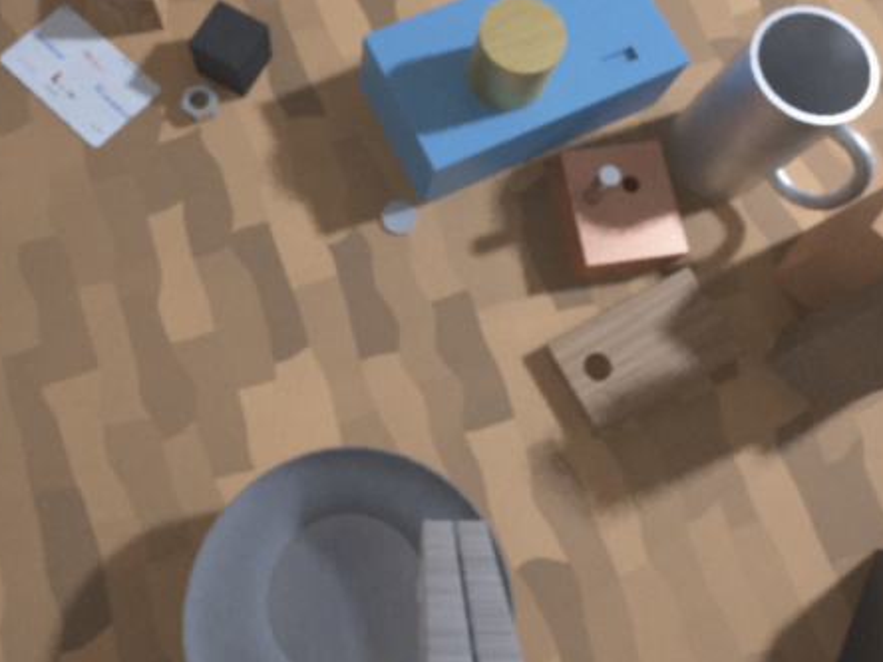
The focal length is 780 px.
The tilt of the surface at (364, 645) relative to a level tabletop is 0 deg.
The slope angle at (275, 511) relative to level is 57 deg.
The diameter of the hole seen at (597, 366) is 0.017 m.
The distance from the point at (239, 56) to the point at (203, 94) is 0.038 m.
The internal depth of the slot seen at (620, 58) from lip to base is 0.004 m.
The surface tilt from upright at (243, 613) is 35 deg.
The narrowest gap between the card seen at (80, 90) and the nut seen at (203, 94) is 0.018 m.
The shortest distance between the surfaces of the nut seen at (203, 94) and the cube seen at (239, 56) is 0.008 m.
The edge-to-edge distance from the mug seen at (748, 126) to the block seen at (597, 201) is 0.016 m.
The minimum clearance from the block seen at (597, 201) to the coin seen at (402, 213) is 0.086 m.
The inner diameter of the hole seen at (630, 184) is 0.011 m.
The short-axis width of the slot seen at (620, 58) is 0.008 m.
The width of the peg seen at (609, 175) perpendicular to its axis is 0.011 m.
